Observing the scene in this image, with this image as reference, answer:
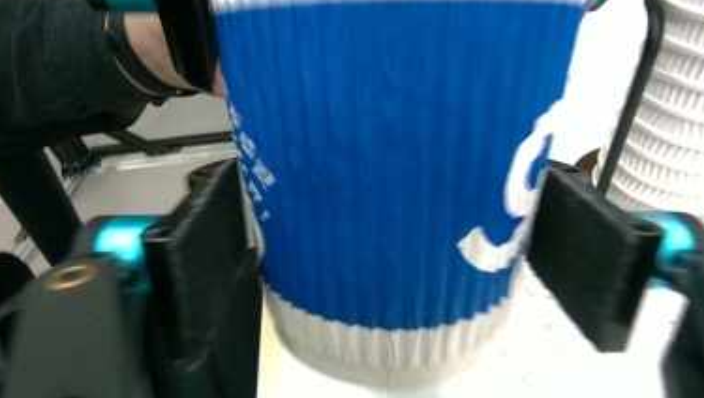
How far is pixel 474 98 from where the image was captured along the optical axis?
0.218 feet

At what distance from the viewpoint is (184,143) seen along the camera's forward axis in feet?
5.211

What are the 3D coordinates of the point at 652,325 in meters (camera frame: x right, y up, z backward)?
(0.156, -0.066, -0.210)

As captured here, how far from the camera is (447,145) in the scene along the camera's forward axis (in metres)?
0.069

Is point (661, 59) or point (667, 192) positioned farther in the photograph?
point (667, 192)

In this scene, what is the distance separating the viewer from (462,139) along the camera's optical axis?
0.069m

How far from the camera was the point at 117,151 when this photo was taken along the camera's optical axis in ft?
5.207

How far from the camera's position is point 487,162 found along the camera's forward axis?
76 millimetres

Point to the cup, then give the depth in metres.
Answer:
(383, 169), 0.068 metres

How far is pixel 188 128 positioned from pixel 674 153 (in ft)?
5.571

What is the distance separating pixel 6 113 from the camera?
0.948ft

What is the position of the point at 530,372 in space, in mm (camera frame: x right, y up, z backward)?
(88, -85, -199)

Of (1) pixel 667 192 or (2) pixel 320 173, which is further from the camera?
(1) pixel 667 192

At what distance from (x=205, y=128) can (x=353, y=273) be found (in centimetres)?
170.5

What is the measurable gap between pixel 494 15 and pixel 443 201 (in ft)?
0.103

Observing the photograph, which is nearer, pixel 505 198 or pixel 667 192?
pixel 505 198

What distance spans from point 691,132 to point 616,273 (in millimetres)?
180

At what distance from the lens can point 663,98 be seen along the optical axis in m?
0.203
